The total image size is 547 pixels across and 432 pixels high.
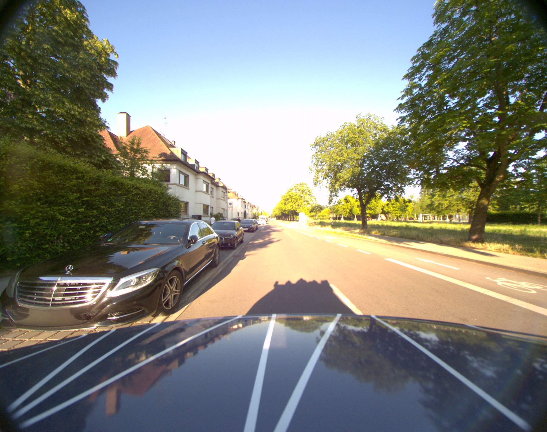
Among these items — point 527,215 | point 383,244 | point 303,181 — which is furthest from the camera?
point 303,181

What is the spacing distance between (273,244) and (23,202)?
969 centimetres

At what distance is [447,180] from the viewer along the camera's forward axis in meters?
8.33

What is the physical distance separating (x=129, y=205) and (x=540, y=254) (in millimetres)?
15256

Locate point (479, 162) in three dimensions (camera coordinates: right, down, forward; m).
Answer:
(10.09, -2.74, 9.47)

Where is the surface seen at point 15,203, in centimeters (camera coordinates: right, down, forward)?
(-575, -33, 426)

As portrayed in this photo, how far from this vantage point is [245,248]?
421 inches

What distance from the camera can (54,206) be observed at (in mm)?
5070

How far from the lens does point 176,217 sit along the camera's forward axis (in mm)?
11894

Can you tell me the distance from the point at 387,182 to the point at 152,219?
57.4ft

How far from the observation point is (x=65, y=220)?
5.45m

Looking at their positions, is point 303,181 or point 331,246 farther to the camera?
point 303,181

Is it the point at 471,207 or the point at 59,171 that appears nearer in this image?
the point at 59,171

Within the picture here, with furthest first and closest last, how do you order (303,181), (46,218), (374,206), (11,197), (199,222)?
(374,206) > (303,181) > (199,222) > (46,218) > (11,197)

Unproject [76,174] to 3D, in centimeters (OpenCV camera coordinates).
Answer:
(-574, -126, 557)

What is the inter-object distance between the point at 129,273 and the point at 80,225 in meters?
4.99

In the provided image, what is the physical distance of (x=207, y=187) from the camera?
26.5 meters

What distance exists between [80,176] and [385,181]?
20.6m

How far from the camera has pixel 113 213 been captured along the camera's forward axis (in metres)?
7.11

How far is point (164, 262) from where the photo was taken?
10.6 ft

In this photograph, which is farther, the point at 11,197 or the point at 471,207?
the point at 471,207

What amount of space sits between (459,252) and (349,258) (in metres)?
4.50

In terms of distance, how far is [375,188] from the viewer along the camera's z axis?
18.1m
